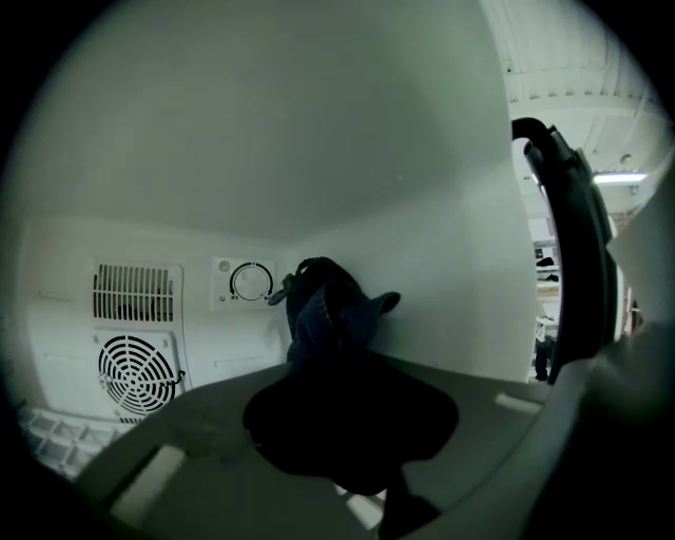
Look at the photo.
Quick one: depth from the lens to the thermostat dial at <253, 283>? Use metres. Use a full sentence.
Relative to the camera, the thermostat dial at <253, 283> sits at a depth of 0.154 m.
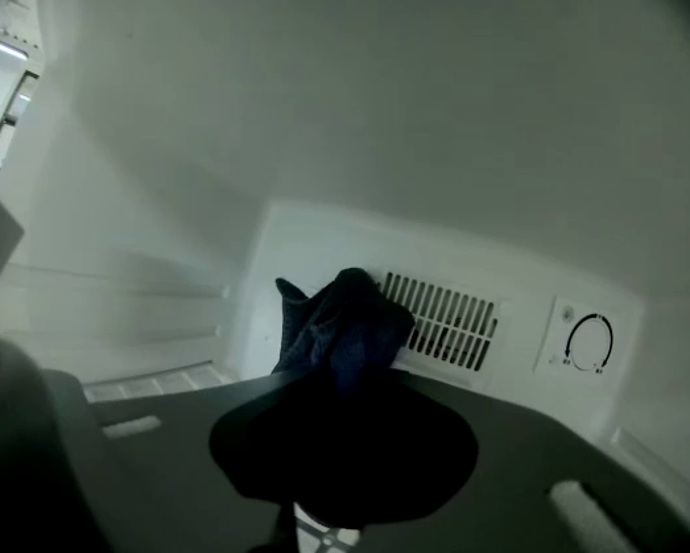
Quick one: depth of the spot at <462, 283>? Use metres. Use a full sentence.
Relative to the camera, the spot at <462, 283> sits at a depth of 0.117 m.
